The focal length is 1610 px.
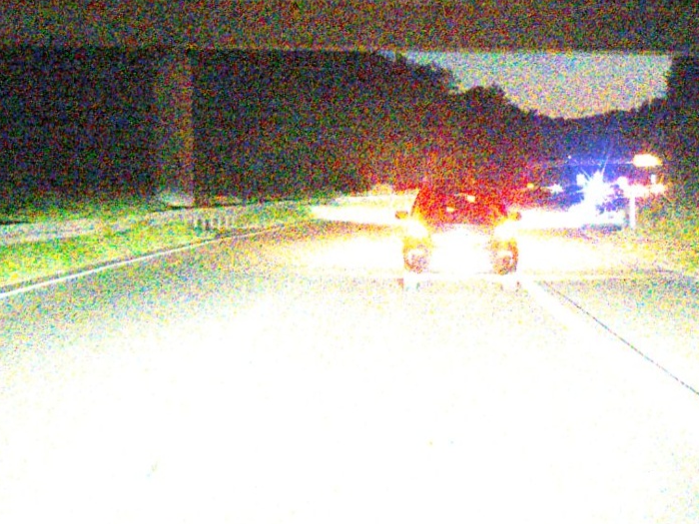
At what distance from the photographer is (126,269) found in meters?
27.1

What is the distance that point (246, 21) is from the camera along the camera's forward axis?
149 feet

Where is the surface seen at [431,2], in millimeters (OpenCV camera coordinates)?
(2377, -7121, 46159)

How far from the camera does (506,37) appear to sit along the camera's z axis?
4913 centimetres

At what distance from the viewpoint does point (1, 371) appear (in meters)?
12.8

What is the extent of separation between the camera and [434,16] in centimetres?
4802

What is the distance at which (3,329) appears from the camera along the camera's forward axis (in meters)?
16.3

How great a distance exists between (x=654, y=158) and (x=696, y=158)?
1.66m

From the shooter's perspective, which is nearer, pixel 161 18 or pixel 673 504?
pixel 673 504

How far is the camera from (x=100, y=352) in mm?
14295

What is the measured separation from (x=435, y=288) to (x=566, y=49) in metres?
29.5

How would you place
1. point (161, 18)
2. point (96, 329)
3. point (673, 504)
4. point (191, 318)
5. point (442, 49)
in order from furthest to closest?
point (442, 49) → point (161, 18) → point (191, 318) → point (96, 329) → point (673, 504)

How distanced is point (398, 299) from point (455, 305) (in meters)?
1.08

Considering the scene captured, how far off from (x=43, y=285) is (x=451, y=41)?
27.3 m

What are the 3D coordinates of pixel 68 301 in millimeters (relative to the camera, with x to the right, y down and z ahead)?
(-3424, 462, 19798)

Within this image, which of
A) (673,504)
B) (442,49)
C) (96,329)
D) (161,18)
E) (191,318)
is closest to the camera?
(673,504)

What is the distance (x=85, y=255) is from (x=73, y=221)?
68cm

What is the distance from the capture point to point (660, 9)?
49.0 meters

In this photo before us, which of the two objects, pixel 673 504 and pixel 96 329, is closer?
pixel 673 504

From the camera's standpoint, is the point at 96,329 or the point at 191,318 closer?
the point at 96,329

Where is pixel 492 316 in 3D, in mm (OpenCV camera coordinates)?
(1632, 595, 18294)

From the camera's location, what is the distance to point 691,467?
8779 mm

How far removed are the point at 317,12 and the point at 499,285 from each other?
23566mm
